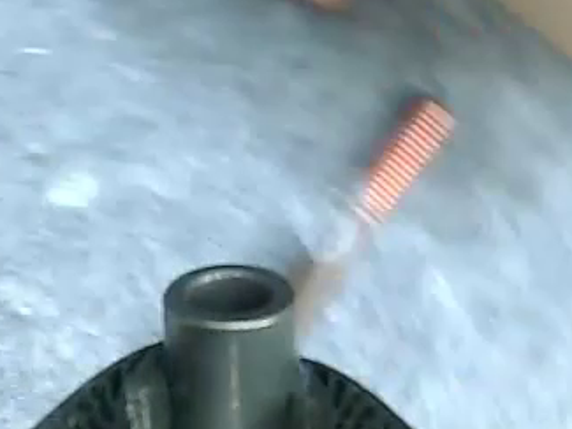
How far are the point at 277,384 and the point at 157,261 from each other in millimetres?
78

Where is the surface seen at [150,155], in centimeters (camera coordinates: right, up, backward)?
(-3.0, 1.3, -17.6)

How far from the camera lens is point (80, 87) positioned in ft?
0.563

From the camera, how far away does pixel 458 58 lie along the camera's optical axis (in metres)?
0.172

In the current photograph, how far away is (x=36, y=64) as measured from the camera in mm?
170

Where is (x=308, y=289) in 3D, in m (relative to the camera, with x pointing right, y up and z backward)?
(0.005, -0.017, -0.183)

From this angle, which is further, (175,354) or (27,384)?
(27,384)

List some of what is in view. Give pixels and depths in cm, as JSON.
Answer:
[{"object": "sleeve", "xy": [227, 320], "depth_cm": 10.5}]

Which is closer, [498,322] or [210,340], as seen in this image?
[210,340]

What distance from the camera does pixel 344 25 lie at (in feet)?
0.556

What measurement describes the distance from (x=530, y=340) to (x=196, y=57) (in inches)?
3.98

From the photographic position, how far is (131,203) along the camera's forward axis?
0.178 meters

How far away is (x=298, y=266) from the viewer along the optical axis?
18.3 centimetres

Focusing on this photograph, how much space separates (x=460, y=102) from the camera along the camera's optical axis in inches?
6.84

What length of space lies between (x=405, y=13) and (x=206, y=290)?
0.281 ft

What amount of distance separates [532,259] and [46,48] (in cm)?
11.8

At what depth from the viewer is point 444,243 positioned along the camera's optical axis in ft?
0.595
